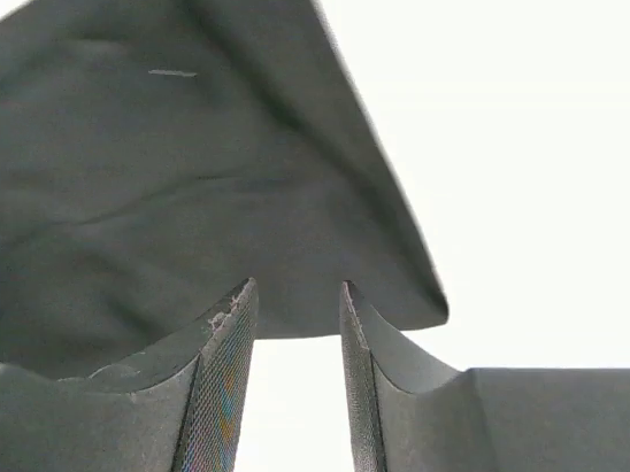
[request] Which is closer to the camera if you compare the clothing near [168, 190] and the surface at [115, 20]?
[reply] The surface at [115, 20]
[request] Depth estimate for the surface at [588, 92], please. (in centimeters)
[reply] Approx. 13.4 cm
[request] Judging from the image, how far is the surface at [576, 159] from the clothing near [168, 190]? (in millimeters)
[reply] Approx. 160 mm
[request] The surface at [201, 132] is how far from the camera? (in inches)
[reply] Approx. 6.9 in
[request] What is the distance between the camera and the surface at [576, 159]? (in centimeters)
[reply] Approx. 14.8 cm
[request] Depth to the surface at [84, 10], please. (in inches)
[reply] Approx. 6.1 in
